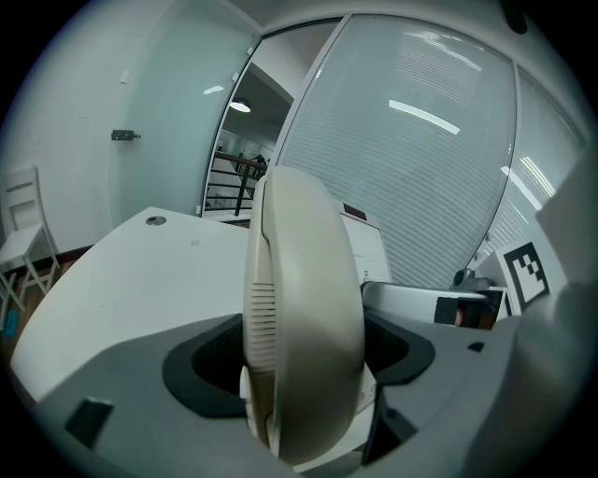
distance from camera to the surface at (x=241, y=216)? Tell me briefly. Answer: The range from the camera to the surface at (x=241, y=216) is 2.00m.
What is the distance between the camera and the surface at (x=249, y=127)? Tell me briefly. Answer: Along the camera's viewing axis, the surface at (x=249, y=127) is 3.58m out.
Looking at this photo, what's the depth of the surface at (x=390, y=188)? Tell me briefly. Answer: The camera sees the surface at (x=390, y=188) at a depth of 0.48m.
Depth reading at the surface at (x=234, y=145)? Tell me briefly. Answer: The distance from the camera to the surface at (x=234, y=145) is 4.45m.
Could you estimate how far the surface at (x=231, y=142) is from the camera? Tell me briefly. Answer: The surface at (x=231, y=142) has a depth from the camera of 4.34m.
